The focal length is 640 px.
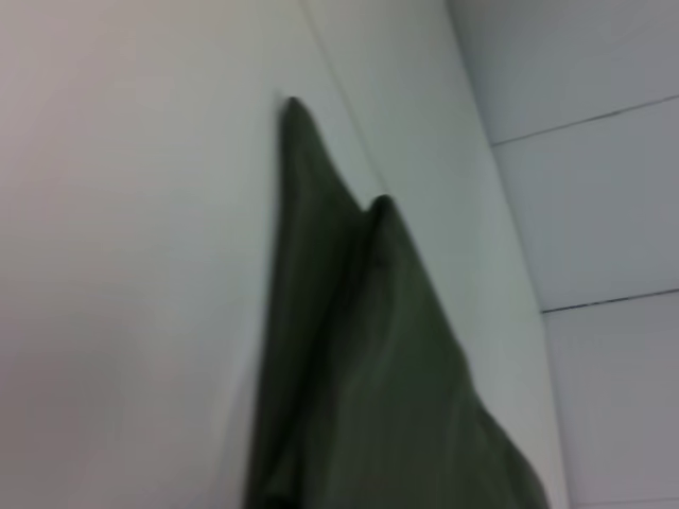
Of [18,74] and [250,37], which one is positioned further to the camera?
[250,37]

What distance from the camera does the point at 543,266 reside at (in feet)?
3.879

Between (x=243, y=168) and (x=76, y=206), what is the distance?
0.091 metres

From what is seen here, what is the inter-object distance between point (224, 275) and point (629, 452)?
99.2 centimetres

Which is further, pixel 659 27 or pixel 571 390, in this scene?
pixel 571 390

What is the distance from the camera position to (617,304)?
1208mm

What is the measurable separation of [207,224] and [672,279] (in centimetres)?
115.1

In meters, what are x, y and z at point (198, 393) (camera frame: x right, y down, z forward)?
(-0.038, 0.039, 0.184)

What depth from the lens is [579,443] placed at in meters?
1.058

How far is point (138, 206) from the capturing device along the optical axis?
178mm

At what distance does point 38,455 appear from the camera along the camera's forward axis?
13.0cm

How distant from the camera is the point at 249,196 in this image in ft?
0.785

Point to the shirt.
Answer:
(370, 382)

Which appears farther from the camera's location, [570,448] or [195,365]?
[570,448]

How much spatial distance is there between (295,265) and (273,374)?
51mm

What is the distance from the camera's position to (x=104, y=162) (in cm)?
16.9

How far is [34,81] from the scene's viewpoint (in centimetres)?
15.2

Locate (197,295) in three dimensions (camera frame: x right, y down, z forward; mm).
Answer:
(-41, 11, 195)
